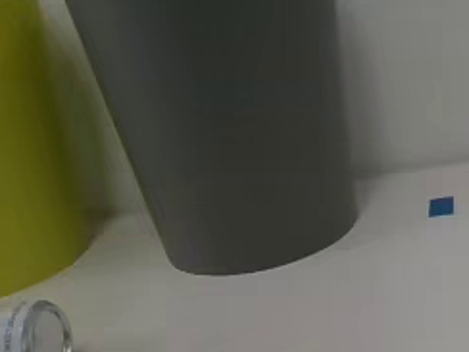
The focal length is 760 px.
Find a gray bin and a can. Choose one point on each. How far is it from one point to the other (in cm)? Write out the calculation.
Gray bin: at (225, 91), depth ≈ 49.7 cm
Can: at (20, 347), depth ≈ 41.8 cm
Difference across the image ≈ 18.8 cm
Depth difference = 49.7 - 41.8 = 7.9 cm
Total distance = √(difference across the image² + depth difference²) = √(18.8² + 7.9²) = 20.4 cm
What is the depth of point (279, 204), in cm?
53.3
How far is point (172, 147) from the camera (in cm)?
51.8
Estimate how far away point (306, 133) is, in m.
0.527
